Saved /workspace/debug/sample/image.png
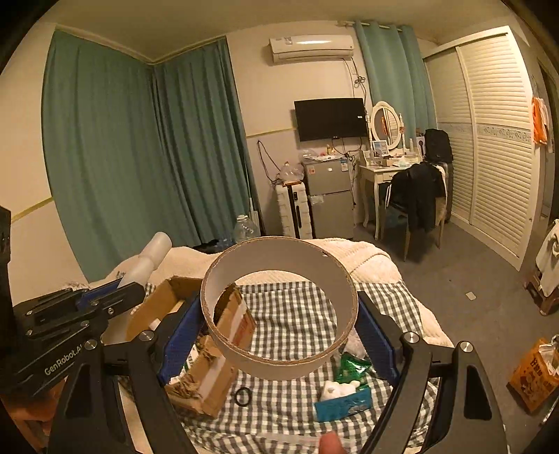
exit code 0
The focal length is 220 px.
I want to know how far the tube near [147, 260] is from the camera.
17 cm

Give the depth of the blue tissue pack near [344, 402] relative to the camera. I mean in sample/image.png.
26 cm

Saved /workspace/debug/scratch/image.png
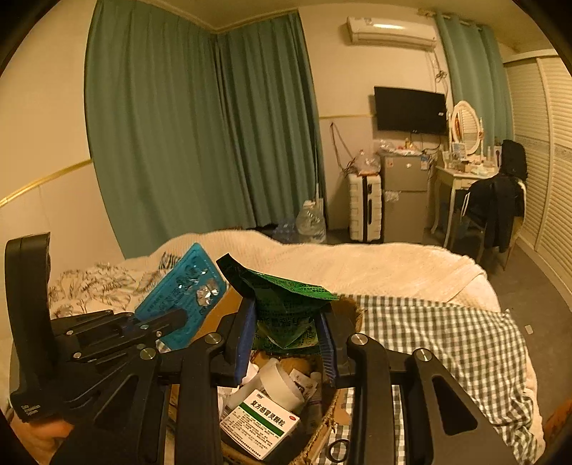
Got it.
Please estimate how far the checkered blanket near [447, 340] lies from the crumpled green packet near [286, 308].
41 cm

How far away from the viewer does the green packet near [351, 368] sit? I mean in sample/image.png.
33 cm

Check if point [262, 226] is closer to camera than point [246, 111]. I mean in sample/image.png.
no

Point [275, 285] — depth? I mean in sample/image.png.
61 cm

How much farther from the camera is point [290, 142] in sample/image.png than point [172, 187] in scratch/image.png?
76 cm

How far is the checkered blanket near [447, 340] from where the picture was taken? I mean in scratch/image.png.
32 cm

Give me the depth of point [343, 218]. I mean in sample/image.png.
204 cm

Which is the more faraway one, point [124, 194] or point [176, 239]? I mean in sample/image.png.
point [176, 239]

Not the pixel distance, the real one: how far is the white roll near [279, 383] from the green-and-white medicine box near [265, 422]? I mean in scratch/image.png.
6 cm

